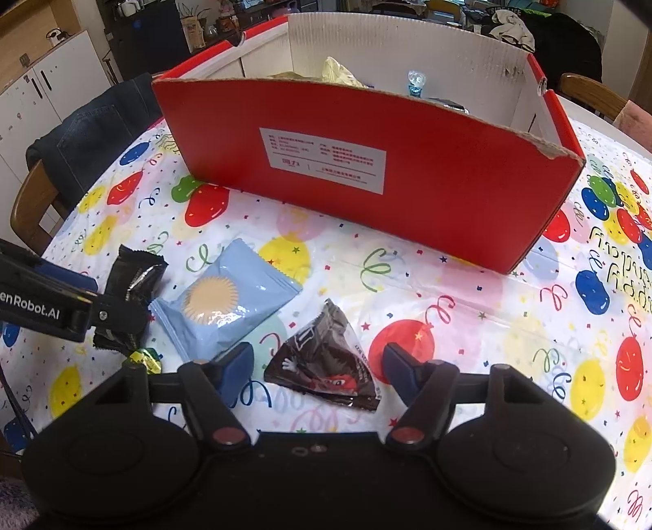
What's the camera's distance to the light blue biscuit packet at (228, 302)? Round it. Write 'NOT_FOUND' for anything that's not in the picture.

18 cm

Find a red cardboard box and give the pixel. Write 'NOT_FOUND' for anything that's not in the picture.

(367, 163)

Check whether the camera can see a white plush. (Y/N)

N

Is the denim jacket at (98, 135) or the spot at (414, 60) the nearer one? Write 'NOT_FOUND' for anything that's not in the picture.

the spot at (414, 60)

